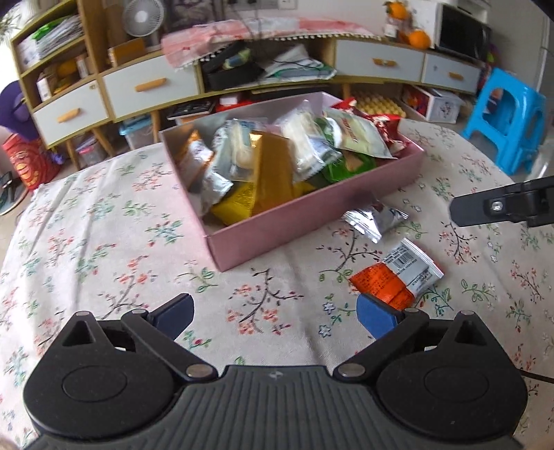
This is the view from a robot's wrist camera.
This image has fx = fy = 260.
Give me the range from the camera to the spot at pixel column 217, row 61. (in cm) 75.8 cm
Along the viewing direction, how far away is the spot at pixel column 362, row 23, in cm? 80.2 cm
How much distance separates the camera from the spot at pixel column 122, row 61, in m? 0.663 m
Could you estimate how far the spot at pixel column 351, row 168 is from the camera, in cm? 24.1 cm
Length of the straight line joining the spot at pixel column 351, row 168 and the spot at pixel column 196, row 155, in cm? 16.0 cm
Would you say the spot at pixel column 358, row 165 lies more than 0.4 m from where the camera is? No
